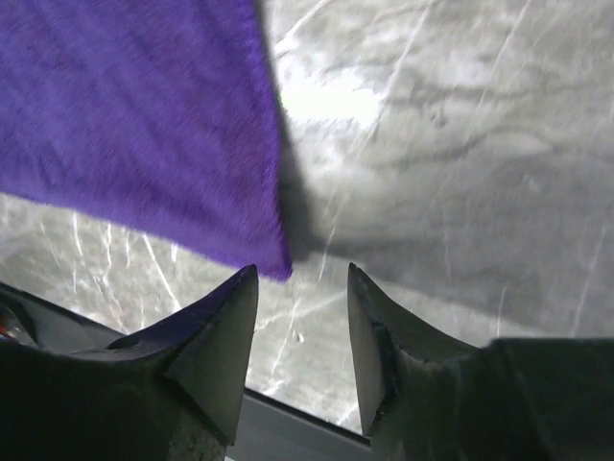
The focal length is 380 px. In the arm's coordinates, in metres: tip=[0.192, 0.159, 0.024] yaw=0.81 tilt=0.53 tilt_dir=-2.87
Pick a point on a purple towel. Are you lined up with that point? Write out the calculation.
Purple towel: at (139, 120)
Spot straight below the gripper: (318, 253)
Offset right in the picture ≈ -0.082 m
Offset up in the picture ≈ 0.047 m
Picture right, in the arm's axes = (cos(yaw), sin(yaw)) = (cos(0.81), sin(0.81)) = (0.689, 0.724)
Picture up, in the arm's axes = (-sin(yaw), cos(yaw)) = (-0.724, 0.689)
Move = offset right × picture right + offset up × picture up = -0.082 × (0.689, 0.724) + 0.047 × (-0.724, 0.689) = (-0.091, -0.027) m
Target = tip + move = (0.192, 0.159) + (-0.091, -0.027) = (0.101, 0.132) m
Length of the move = √((-0.091)² + (-0.027)²) = 0.095 m
Lined up (within 0.02 m)? 0.095 ≥ 0.02, so no
